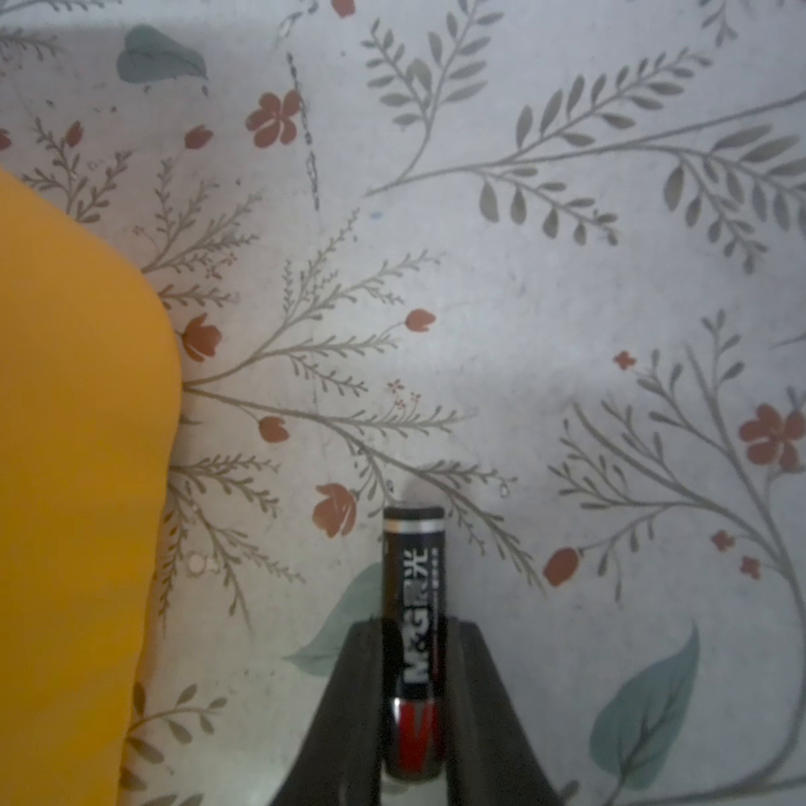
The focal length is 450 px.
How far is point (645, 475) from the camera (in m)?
0.099
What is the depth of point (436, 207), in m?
0.115
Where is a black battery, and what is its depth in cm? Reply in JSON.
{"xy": [412, 524], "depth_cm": 9.0}
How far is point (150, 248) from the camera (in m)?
0.127
